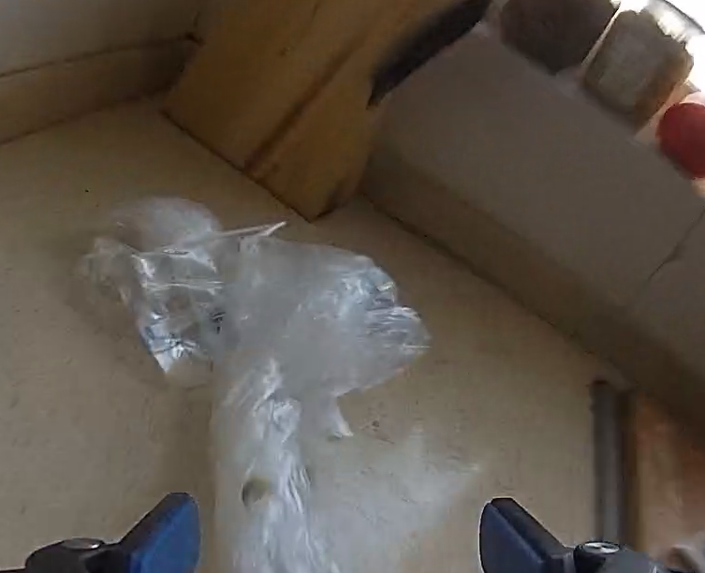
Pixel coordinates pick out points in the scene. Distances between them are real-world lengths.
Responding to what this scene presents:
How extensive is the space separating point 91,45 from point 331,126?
18.5cm

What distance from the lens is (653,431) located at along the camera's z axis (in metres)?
0.47

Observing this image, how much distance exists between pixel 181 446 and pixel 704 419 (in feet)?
1.66

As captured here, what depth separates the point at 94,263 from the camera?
1.093 ft

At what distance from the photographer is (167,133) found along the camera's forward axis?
20.23 inches

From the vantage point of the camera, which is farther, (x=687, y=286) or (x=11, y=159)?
(x=687, y=286)

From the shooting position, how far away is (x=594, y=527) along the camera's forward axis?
0.38 m

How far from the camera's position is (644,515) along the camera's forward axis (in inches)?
14.84

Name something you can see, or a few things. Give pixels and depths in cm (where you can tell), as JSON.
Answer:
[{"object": "wooden knife block", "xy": [315, 72], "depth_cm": 47.7}, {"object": "crumpled clear plastic bag", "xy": [259, 344]}]

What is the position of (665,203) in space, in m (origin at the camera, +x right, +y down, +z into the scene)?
(0.264, -0.074, 0.545)

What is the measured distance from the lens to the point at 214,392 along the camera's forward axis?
31.3 centimetres

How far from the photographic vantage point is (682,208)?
543 millimetres

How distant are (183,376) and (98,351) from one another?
0.138ft

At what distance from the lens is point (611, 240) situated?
0.57 meters

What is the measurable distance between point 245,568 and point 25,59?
0.34m

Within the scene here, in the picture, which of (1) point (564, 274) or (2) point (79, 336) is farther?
(1) point (564, 274)

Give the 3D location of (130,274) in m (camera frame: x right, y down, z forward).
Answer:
(-0.110, -0.007, 0.333)

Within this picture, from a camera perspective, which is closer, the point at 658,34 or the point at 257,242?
the point at 257,242
